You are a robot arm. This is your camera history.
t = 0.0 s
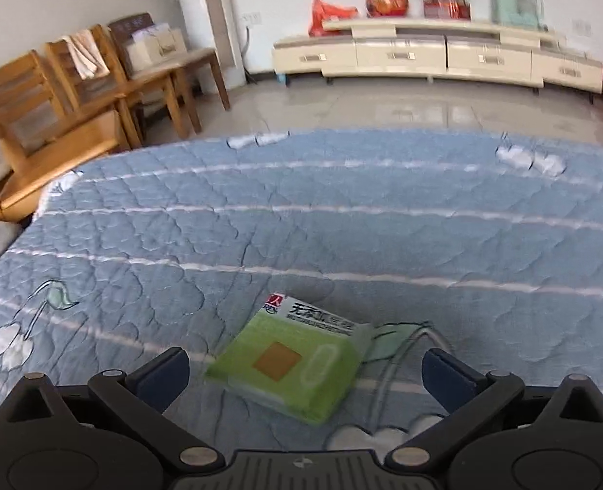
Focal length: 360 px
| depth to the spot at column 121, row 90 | 138.3 cm. |
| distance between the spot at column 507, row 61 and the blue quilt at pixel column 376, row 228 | 231.7 cm. |
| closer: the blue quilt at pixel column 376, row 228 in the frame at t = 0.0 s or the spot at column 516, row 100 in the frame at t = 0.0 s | The blue quilt at pixel column 376, row 228 in the frame at t = 0.0 s. |
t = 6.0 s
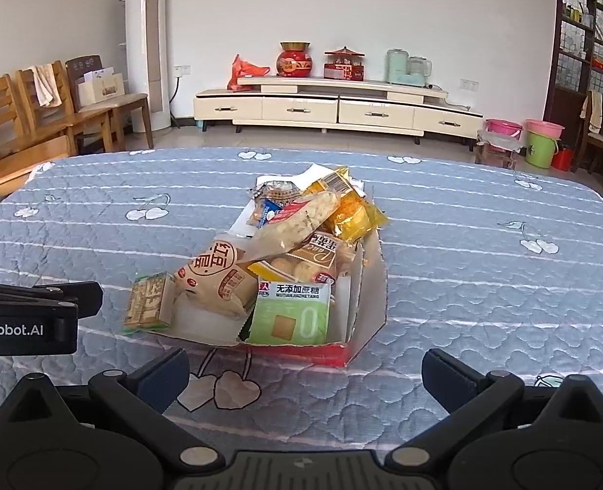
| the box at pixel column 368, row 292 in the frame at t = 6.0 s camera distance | 18.5 cm. |
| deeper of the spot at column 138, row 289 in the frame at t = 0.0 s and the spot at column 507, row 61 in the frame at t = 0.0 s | The spot at column 507, row 61 in the frame at t = 0.0 s. |
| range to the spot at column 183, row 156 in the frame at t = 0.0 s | 34.4 cm. |
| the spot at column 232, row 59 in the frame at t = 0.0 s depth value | 226.4 cm. |
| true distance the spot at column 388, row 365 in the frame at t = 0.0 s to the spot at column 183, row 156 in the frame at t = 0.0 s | 29.1 cm. |
